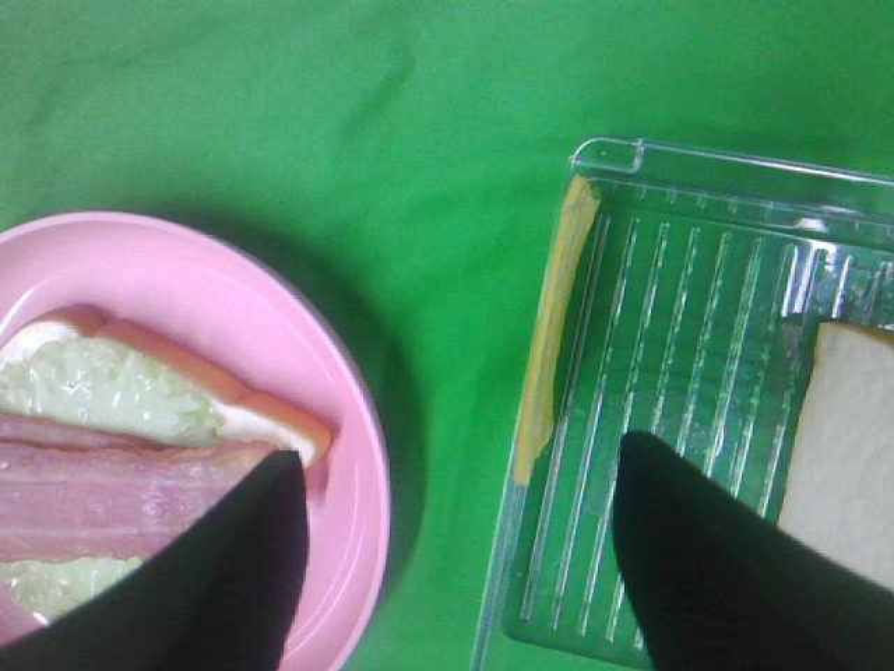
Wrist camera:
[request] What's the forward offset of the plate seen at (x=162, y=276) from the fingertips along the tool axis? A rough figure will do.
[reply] 6 in from the fingertips.
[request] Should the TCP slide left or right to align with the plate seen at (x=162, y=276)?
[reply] Left, I think.
